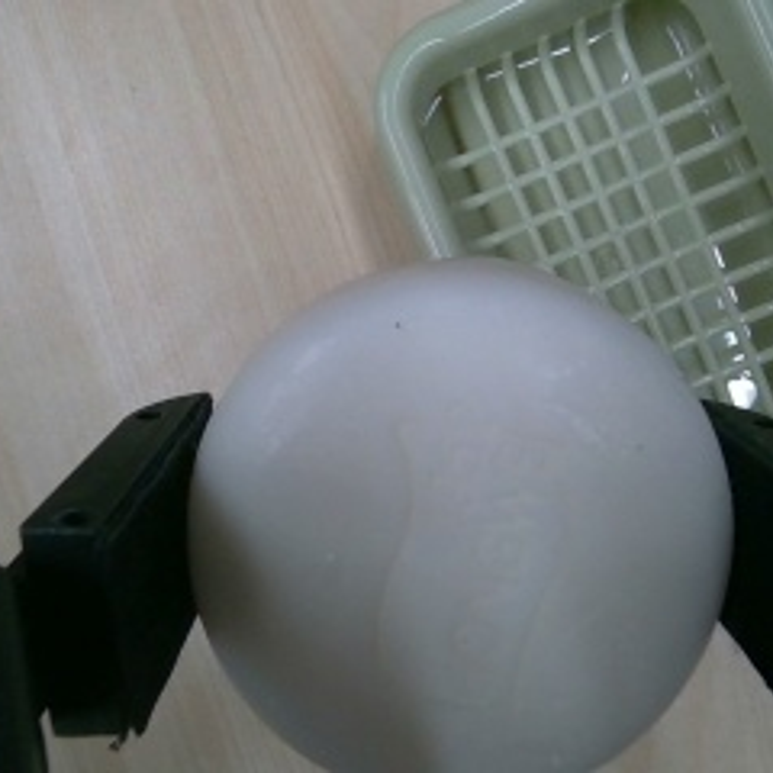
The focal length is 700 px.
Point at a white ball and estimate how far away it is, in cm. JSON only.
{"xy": [465, 520], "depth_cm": 7.2}
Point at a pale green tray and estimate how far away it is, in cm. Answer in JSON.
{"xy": [607, 140], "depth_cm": 16.2}
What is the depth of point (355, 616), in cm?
7.4
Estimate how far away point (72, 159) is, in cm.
18.5
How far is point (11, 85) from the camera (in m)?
0.185
